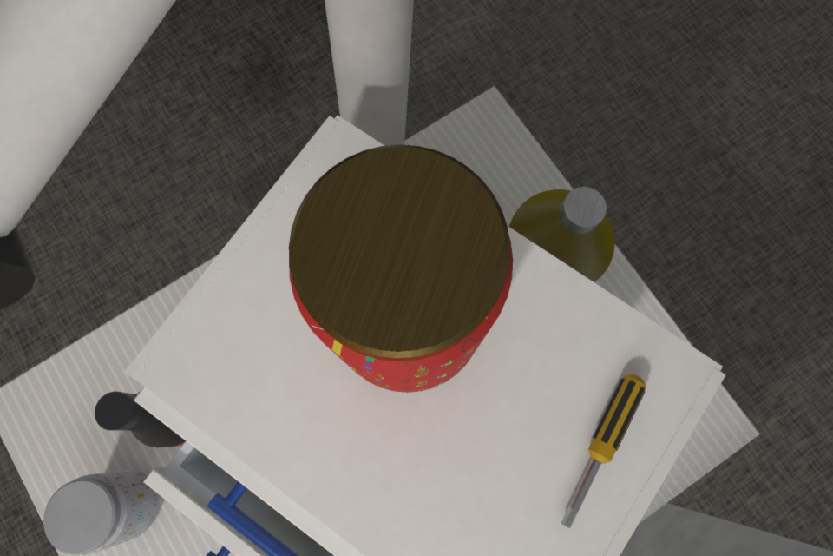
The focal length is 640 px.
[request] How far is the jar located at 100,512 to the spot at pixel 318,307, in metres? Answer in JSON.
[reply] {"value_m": 0.503}
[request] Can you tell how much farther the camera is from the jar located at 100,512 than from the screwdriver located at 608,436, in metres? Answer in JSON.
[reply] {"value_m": 0.252}
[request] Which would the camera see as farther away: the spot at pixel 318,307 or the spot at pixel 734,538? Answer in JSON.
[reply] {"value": "spot at pixel 734,538"}
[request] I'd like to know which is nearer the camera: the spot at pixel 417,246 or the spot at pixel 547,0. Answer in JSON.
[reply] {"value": "spot at pixel 417,246"}
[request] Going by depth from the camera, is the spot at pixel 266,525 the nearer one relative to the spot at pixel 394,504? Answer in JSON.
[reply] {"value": false}
